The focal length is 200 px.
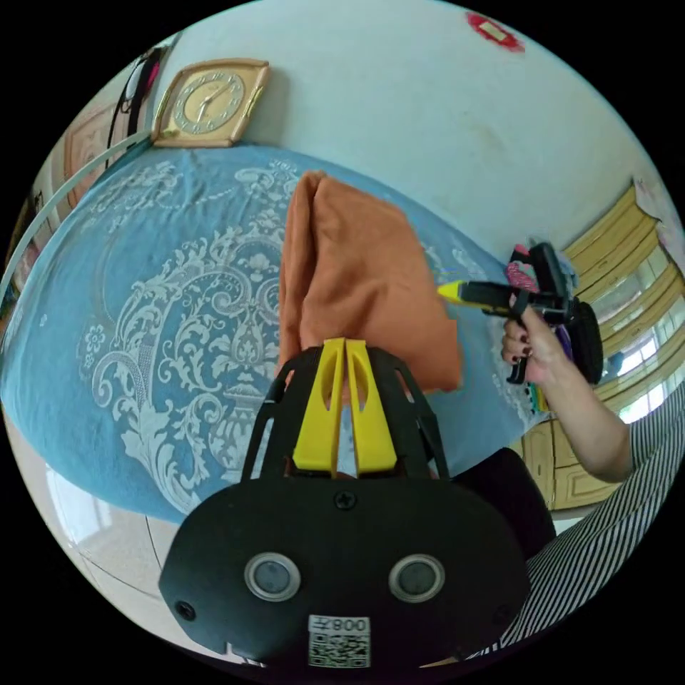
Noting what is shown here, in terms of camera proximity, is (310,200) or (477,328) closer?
(310,200)

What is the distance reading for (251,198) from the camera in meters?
0.348

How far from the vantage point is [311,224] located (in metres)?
0.285

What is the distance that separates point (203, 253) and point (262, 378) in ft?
0.758

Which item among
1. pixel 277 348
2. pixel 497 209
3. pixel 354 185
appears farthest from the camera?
pixel 497 209

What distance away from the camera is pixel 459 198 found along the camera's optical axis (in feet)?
2.443

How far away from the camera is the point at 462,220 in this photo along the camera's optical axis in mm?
860

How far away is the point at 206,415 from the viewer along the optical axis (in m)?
0.183

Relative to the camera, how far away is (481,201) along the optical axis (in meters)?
0.739

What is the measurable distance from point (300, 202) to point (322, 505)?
37.6 centimetres

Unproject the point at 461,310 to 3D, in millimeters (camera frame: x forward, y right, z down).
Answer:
(497, 322, -111)

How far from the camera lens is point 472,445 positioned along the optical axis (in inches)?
13.14

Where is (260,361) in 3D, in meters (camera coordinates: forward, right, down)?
(0.237, -0.105, 0.014)

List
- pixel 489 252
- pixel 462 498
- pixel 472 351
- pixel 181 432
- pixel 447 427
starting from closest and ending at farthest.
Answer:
pixel 462 498
pixel 181 432
pixel 447 427
pixel 472 351
pixel 489 252

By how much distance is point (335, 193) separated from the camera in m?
0.315

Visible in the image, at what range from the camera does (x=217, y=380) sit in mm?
204

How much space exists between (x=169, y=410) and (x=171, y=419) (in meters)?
0.011

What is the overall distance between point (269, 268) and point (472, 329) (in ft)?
1.712

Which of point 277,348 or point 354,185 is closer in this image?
point 277,348

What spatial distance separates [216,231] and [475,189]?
3.740 ft

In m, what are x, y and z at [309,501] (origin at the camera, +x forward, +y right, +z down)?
(0.046, -0.010, 0.043)

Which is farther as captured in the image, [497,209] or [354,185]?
[497,209]

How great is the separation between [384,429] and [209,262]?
336 millimetres
